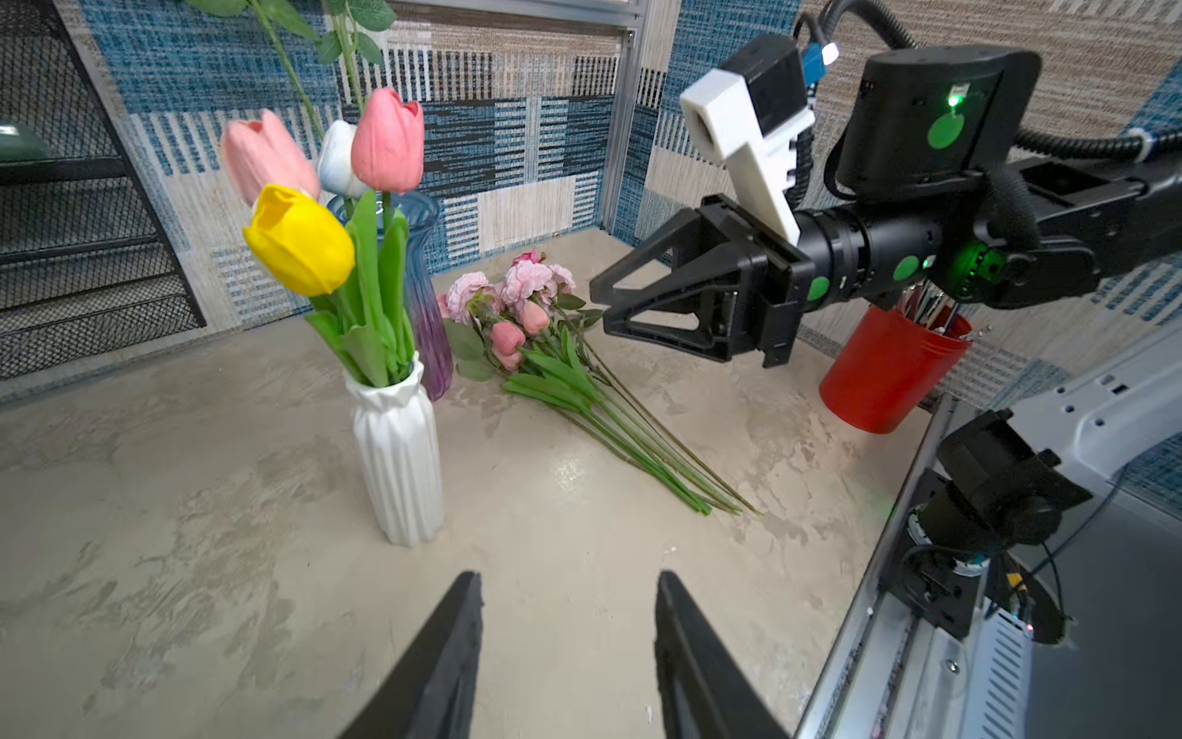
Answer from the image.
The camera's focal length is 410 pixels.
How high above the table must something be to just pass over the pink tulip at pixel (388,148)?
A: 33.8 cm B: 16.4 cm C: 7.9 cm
A
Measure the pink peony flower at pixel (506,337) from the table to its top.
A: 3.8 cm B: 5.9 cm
B
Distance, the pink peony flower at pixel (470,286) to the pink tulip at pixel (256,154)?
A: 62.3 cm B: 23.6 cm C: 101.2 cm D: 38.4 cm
D
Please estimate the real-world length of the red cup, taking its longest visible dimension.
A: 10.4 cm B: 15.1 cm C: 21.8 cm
B
